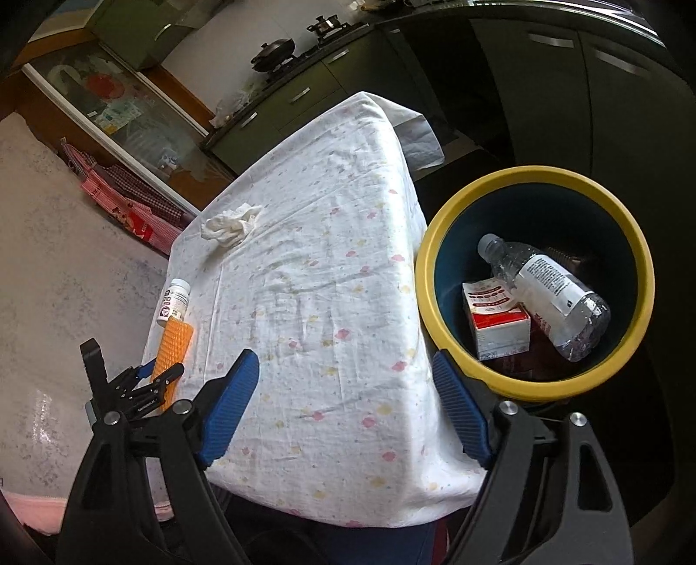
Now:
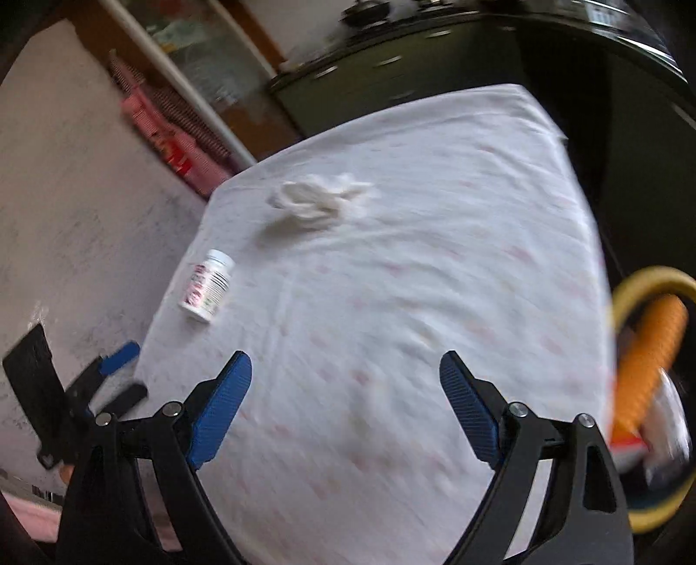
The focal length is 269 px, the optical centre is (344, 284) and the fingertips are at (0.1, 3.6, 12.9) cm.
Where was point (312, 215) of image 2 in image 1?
[226, 236]
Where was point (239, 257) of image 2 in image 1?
[194, 281]
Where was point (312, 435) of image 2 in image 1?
[233, 360]
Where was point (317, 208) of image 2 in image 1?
[229, 231]
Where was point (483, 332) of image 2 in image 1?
[311, 263]
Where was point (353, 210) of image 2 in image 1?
[250, 226]
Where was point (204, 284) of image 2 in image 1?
[171, 301]
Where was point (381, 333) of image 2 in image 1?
[262, 287]
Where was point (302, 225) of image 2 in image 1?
[224, 246]
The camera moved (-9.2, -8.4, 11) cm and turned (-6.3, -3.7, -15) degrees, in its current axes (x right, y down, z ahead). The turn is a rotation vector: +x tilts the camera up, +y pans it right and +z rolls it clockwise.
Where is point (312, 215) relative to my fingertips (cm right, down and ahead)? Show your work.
Match in image 1: (226, 236)
Lens distortion: too large to triangulate
Estimated depth ≈ 25.7 cm
Right of the camera ≈ -3.1 cm
Down from the camera ≈ -6.8 cm
From the fingertips = (right, down, depth) - fingertips = (-3.1, -6.8, 25.7) - (0.1, 3.6, 12.9) = (-3.2, -10.4, 12.8) cm
Would closing now pinch that exact spot? no
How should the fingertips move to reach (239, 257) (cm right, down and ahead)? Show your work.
Match in image 1: (194, 281)
Lens distortion: too large to triangulate
Estimated depth ≈ 33.7 cm
Right of the camera ≈ -13.9 cm
Down from the camera ≈ -3.7 cm
From the fingertips = (right, down, depth) - fingertips = (-13.9, -3.7, 33.7) - (0.1, 3.6, 12.9) = (-14.0, -7.3, 20.8) cm
Would closing now pinch that exact spot? no
